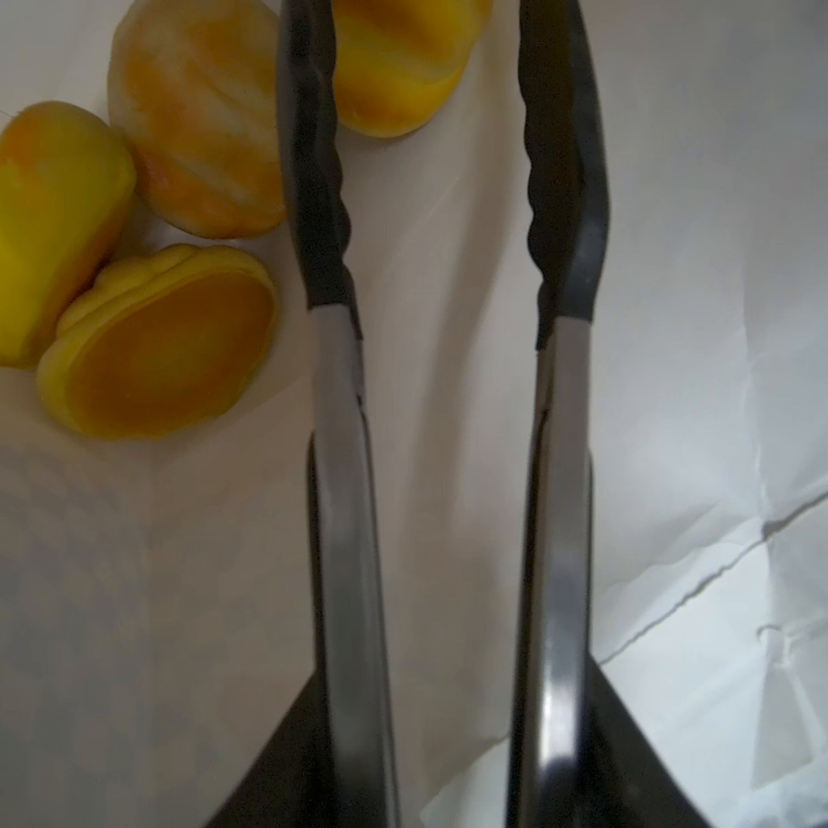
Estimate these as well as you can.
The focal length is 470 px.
<question>Viewing the camera frame through a mirror by mistake, on which side of the gripper would the yellow bun @ column 37, row 230 seem to be, right or left?</question>
<answer>right</answer>
<question>In the camera image, which one lacks the other on its left side: the yellow bun @ column 37, row 230 or the round bun @ column 199, row 114?</question>
<answer>the yellow bun</answer>
<question>If I slice the image with a vertical cut through the gripper, which piece, right or left, would contain the round bun @ column 199, row 114?</question>
<answer>left</answer>
